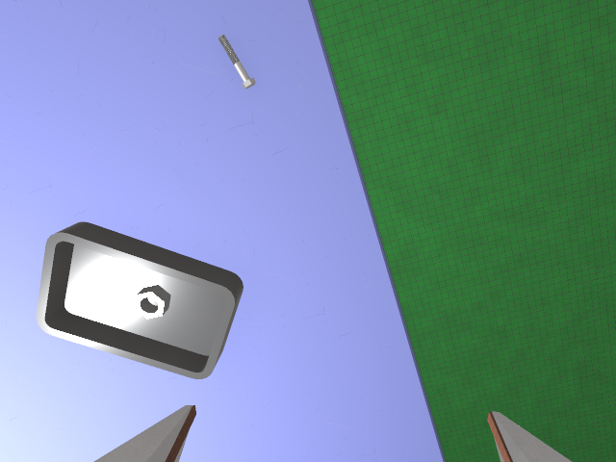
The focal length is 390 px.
### Range to the tray at (109,291)?
A. 186 mm B. 363 mm
B. 363 mm

### gripper to the bolt at (237,63): go left or go right?
A. left B. right
A. left

### For alignment with pixel (126,153), how should the TCP move sideways and vertically in the tool frame?
A. 183 mm to the right, 57 mm up B. 183 mm to the right, 57 mm down C. 183 mm to the left, 57 mm up D. 183 mm to the left, 57 mm down
C. 183 mm to the left, 57 mm up

### Depth of the bolt at (237,63) from the viewer?
A. 155 mm B. 553 mm C. 293 mm D. 82 mm
C. 293 mm

### In the camera's picture, would you move the gripper up or down to point at the bolt at (237,63)?
A. up B. down
A. up

### Give the two-axis move, ignoring depth, that centers the gripper on pixel (270,26).
A. 57 mm to the right, 151 mm up B. 57 mm to the left, 151 mm up C. 57 mm to the right, 151 mm down D. 57 mm to the left, 151 mm down
B. 57 mm to the left, 151 mm up

